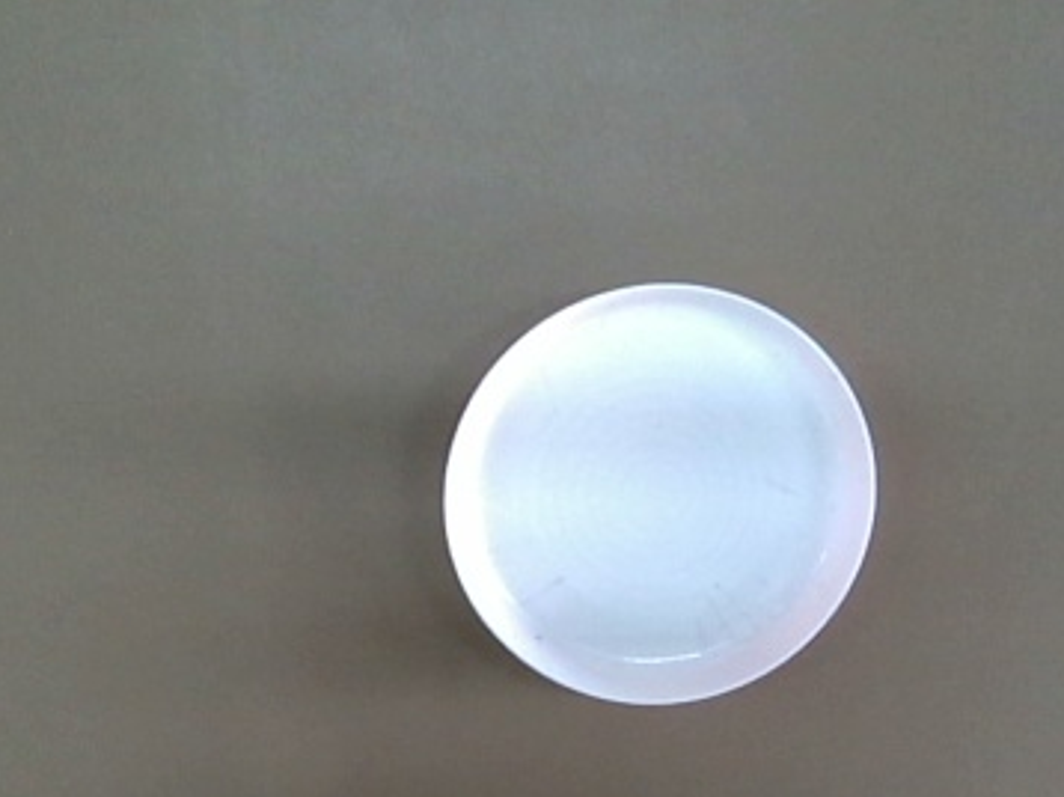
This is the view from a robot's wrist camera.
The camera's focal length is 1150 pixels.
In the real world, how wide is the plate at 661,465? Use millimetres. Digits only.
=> 185
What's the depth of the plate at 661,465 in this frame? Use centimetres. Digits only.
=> 50.3
